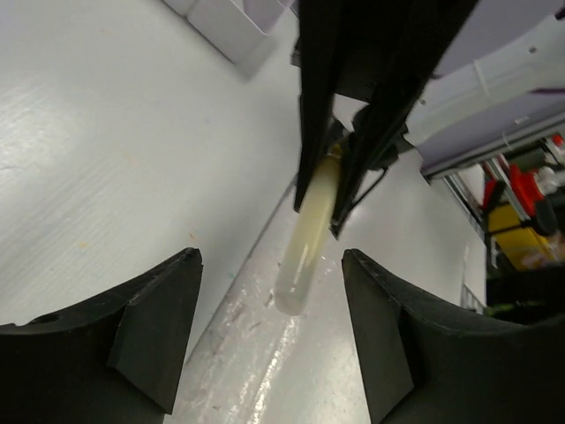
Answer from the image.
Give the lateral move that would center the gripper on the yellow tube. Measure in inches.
0.7 in right
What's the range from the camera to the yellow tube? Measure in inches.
6.0 in
